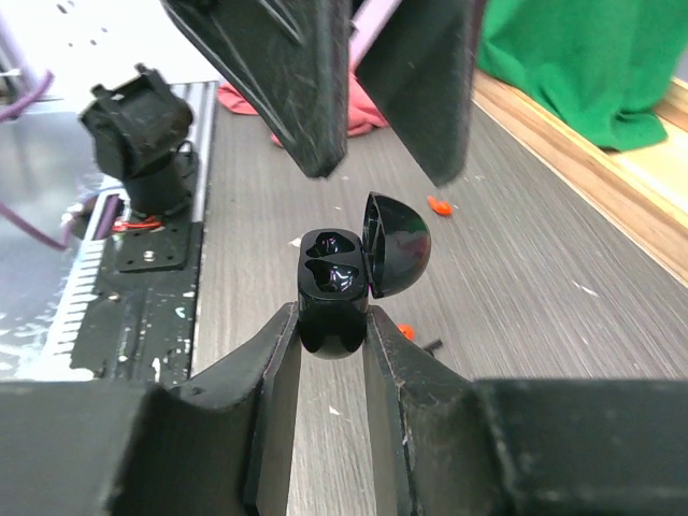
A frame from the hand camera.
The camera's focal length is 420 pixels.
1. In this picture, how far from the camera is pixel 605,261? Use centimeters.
~42.8cm
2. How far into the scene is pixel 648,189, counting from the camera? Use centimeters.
~42.3cm
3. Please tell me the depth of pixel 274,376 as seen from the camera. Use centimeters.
~8.6cm
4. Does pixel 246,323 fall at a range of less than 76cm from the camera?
yep
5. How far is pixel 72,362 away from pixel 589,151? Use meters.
~0.564m
